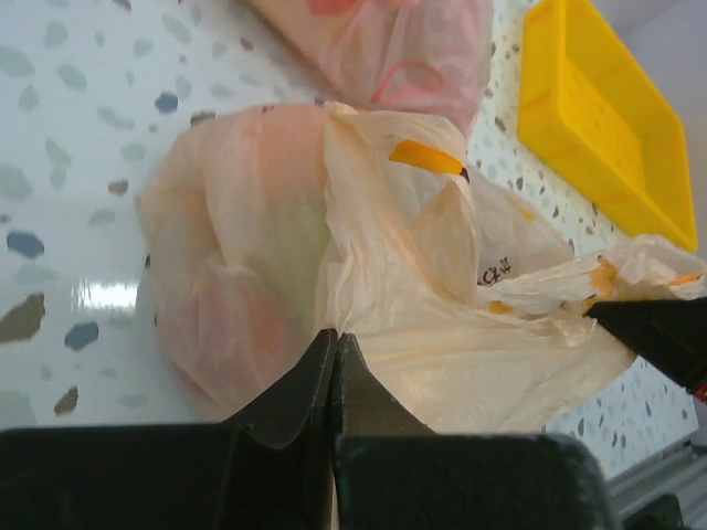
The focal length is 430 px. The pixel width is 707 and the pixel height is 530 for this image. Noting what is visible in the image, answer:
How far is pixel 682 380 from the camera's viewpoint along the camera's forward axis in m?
0.288

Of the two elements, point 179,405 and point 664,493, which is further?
point 664,493

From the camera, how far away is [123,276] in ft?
0.748

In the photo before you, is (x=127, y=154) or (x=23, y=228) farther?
(x=127, y=154)

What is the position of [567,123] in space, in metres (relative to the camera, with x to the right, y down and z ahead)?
(0.218, -0.154, 0.451)

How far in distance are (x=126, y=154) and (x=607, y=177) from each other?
0.512 m

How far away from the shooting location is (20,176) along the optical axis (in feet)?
0.688

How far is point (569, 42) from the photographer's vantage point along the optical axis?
60.8cm

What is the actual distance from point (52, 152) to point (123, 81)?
6.1 centimetres

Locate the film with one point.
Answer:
(238,298)

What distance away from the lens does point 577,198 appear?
0.562 metres

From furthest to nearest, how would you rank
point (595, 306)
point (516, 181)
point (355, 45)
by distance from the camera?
point (516, 181)
point (595, 306)
point (355, 45)

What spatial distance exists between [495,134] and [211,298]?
1.248ft

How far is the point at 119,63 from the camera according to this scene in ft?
0.817

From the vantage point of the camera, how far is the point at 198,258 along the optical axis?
0.761ft

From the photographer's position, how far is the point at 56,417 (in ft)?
0.654

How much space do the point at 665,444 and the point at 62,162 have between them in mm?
727

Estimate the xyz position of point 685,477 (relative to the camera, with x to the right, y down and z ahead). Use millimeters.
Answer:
(446, 287, 585)
